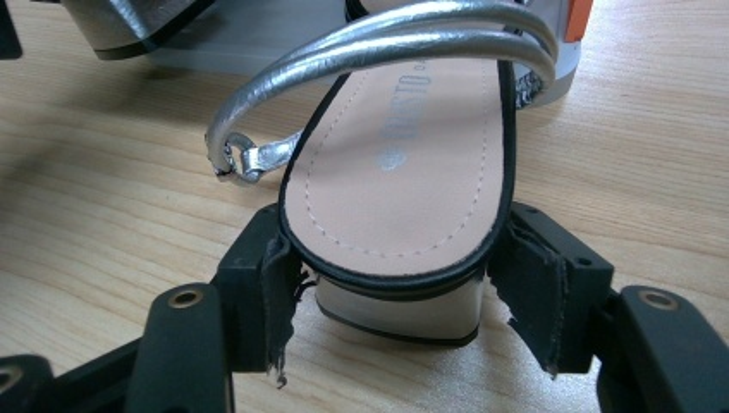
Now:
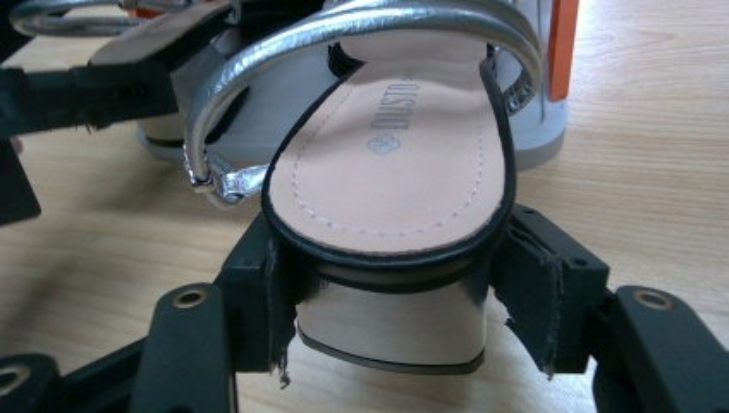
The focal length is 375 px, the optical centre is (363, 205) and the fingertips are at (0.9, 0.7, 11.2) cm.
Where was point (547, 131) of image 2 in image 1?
[556, 69]
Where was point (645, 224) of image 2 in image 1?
[640, 167]
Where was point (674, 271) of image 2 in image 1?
[661, 211]
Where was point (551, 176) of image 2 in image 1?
[553, 116]
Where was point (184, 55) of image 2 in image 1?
out of view
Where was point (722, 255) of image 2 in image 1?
[710, 201]
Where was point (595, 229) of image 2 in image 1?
[590, 168]
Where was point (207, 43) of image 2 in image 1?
out of view
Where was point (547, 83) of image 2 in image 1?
[564, 25]
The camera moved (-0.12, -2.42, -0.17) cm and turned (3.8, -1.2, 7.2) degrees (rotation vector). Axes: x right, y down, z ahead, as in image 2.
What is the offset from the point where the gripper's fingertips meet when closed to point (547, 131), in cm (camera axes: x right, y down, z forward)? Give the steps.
Same point in image 1: (556, 69)
Lens distortion: small
With the camera's turn undone = (556, 69) rotated by (-3.8, 1.2, -7.2) degrees = (544, 72)
Disparity in y = 72 − 131 = -59 px
Pixels from centre = 72 − 205 = -133 px
Depth = (focal length × move down − pixels from centre × move ahead) / disparity = (375 × (-2.42) − (-133) × (-0.17)) / (-59) = (-907.5 − 22.61) / (-59) = -930.11 / (-59) = 15.8 cm
Right of the camera = (x − centre x) × depth / focal length = (547 − 363) × 15.8 / 375 = 7.8 cm
Down from the camera = (y − centre y) × depth / focal length = (131 − 205) × 15.8 / 375 = -3.1 cm
From the fingertips = (right, down, depth) − fingertips = (7.8, -3.1, 15.8) − (0.9, 0.7, 11.2) = (6.9, -3.8, 4.6) cm
Between the fingers? no
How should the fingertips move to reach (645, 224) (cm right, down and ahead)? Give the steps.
Same point in image 1: (640, 167)
Lens distortion: small
With the camera's turn undone = (640, 167) rotated by (-3.8, 1.2, -7.2) degrees = (645, 156)
Disparity in y = 156 − 224 = -68 px
Pixels from centre = 156 − 205 = -49 px
Depth = (focal length × move down − pixels from centre × move ahead) / disparity = (375 × (-2.42) − (-49) × (-0.17)) / (-68) = (-907.5 − 8.33) / (-68) = -915.83 / (-68) = 13.5 cm
Right of the camera = (x − centre x) × depth / focal length = (645 − 363) × 13.5 / 375 = 10.2 cm
Down from the camera = (y − centre y) × depth / focal length = (224 − 205) × 13.5 / 375 = 0.7 cm
From the fingertips = (right, down, depth) − fingertips = (10.2, 0.7, 13.5) − (0.9, 0.7, 11.2) = (9.3, 0.0, 2.3) cm
Between the fingers? no
